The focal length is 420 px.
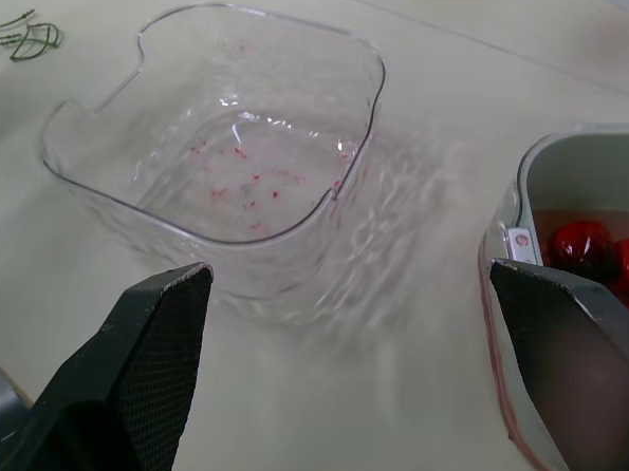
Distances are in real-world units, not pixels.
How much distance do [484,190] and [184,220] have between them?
0.19 m

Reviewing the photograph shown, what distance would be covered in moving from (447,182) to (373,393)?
13.7cm

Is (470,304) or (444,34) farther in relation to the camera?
(444,34)

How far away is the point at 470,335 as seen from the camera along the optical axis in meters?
0.21

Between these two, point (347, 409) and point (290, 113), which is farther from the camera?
point (290, 113)

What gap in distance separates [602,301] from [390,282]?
0.16 meters

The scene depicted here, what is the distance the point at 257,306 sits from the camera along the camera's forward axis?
22.6 cm

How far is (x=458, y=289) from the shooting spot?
227 millimetres

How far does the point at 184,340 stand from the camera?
3.18 inches

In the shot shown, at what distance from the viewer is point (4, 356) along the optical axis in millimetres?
222

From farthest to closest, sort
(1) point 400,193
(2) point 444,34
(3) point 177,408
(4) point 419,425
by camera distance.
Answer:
(2) point 444,34 > (1) point 400,193 > (4) point 419,425 > (3) point 177,408

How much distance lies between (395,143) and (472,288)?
0.355 ft

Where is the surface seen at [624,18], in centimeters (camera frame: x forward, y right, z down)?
(34.1, 25.4, -17.8)

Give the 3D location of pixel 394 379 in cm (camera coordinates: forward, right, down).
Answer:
(20.4, 4.0, 7.2)

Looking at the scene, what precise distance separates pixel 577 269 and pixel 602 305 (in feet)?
0.47

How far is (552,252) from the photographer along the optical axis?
0.673 ft

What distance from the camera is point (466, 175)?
26.3 cm

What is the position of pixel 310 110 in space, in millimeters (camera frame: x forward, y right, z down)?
(295, -3, -88)

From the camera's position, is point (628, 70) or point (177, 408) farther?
point (628, 70)

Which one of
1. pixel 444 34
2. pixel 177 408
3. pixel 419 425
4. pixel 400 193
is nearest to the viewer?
pixel 177 408

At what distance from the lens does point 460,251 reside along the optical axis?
9.38 inches

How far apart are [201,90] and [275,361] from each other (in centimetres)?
21.5

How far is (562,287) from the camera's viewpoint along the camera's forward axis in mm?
73
